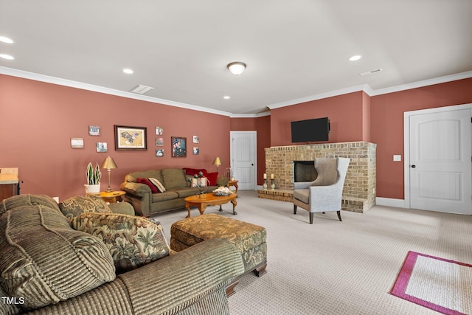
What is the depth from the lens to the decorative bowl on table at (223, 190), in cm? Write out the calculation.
Opposite edges: (212, 191), (232, 191)
Real size parallel to the image plane ≈ 38.4 cm
Size in the image = 232 − 212 = 20 px
Focal length ≈ 220 px
Depth = focal length × real size / size in the image = 220 × 38.4 / 20 = 422.4 cm
